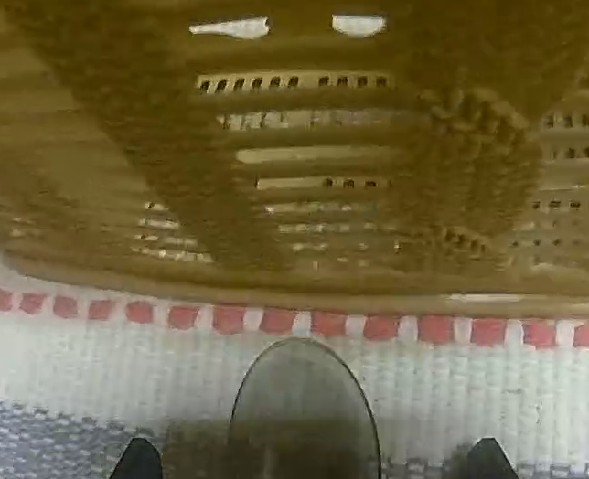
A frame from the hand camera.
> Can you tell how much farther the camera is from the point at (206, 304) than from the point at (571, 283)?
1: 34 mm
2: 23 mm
1
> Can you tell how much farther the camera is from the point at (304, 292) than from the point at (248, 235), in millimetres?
28 mm
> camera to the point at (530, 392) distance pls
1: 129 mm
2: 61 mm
1
